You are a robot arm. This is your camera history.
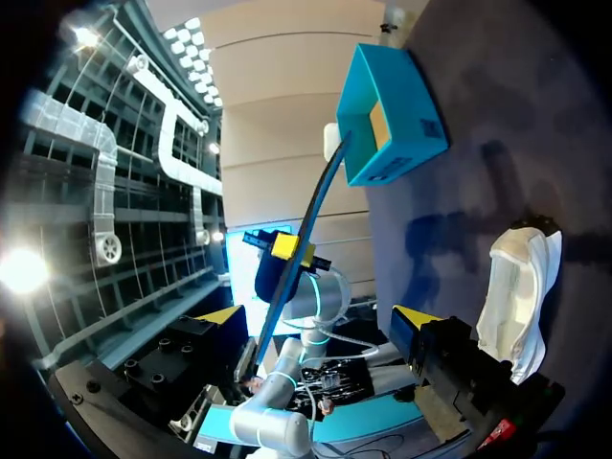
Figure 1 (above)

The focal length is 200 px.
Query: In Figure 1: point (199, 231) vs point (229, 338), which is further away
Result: point (199, 231)
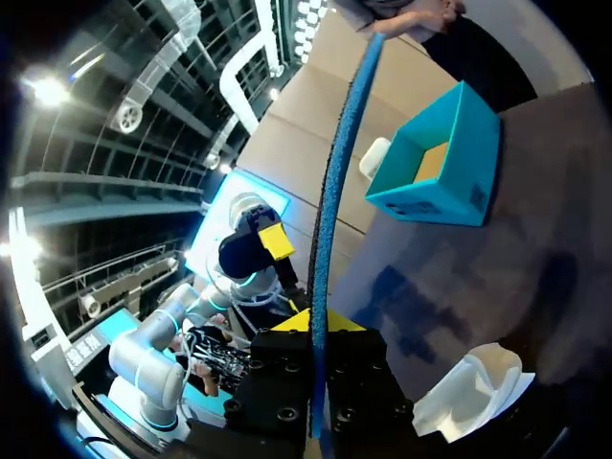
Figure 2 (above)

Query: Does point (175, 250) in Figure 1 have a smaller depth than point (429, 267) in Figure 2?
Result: no
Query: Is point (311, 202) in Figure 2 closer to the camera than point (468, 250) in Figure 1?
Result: no
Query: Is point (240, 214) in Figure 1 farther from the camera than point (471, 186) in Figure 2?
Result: yes
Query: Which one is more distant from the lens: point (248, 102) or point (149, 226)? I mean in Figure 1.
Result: point (149, 226)
